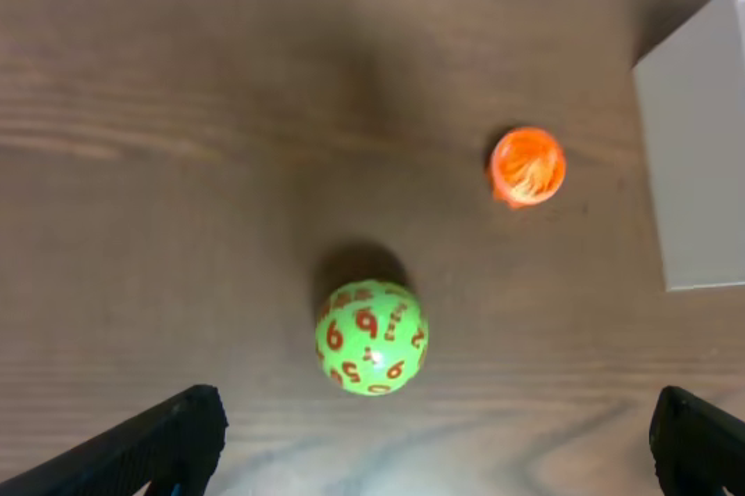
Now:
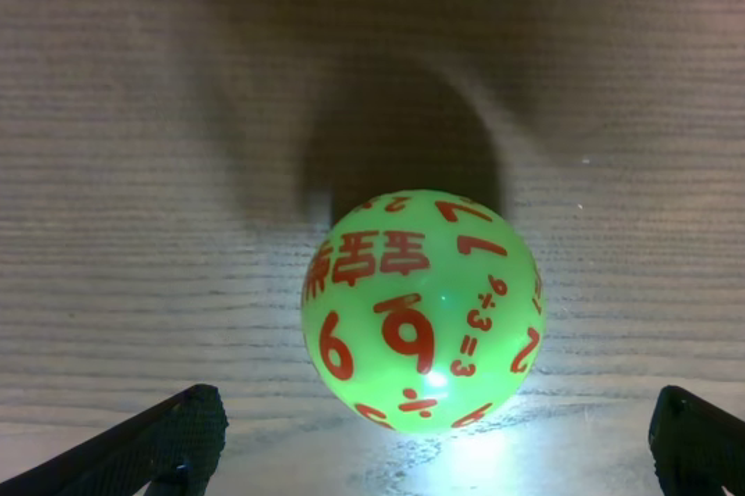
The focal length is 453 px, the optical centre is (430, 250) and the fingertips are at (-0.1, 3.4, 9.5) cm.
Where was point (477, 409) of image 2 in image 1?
[397, 362]
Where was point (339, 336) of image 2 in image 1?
[337, 329]
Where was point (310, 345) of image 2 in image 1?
[320, 340]
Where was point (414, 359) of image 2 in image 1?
[369, 332]
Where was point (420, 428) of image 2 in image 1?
[373, 374]
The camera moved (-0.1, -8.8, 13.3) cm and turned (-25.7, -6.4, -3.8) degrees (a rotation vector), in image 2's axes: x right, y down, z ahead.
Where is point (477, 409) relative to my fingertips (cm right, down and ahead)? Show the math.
Same point in image 1: (397, 362)
Lens distortion: small
Without the rotation = (397, 362) rotated by (25.7, 6.4, 3.8) degrees = (448, 154)
Shift in y = 154 − 409 = -255 px
Pixels from centre = 154 − 250 = -96 px
Depth = (focal length × move down − pixels from centre × move ahead) / shift = (453 × (-8.8) − (-96) × 13.3) / (-255) = (-3986.4 − (-1276.8)) / (-255) = -2709.6 / (-255) = 10.6 cm
Right of the camera = (x − centre x) × depth / focal length = (477 − 430) × 10.6 / 453 = 1.1 cm
Down from the camera = (y − centre y) × depth / focal length = (409 − 250) × 10.6 / 453 = 3.7 cm
Offset = (right, down, depth) − fingertips = (1.1, 3.7, 10.6) − (-0.1, 3.4, 9.5) = (1.2, 0.3, 1.1) cm
Between the fingers? maybe
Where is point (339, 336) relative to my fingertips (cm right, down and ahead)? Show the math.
Same point in image 1: (337, 329)
Lens distortion: small
Without the rotation = (337, 329) rotated by (25.7, 6.4, 3.8) degrees = (390, 117)
Shift in y = 117 − 336 = -219 px
Pixels from centre = 117 − 250 = -133 px
Depth = (focal length × move down − pixels from centre × move ahead) / shift = (453 × (-8.8) − (-133) × 13.3) / (-219) = (-3986.4 − (-1768.9)) / (-219) = -2217.5 / (-219) = 10.1 cm
Right of the camera = (x − centre x) × depth / focal length = (339 − 430) × 10.1 / 453 = -2.0 cm
Down from the camera = (y − centre y) × depth / focal length = (336 − 250) × 10.1 / 453 = 1.9 cm
Offset = (right, down, depth) − fingertips = (-2.0, 1.9, 10.1) − (-0.1, 3.4, 9.5) = (-1.9, -1.5, 0.6) cm
Between the fingers? maybe
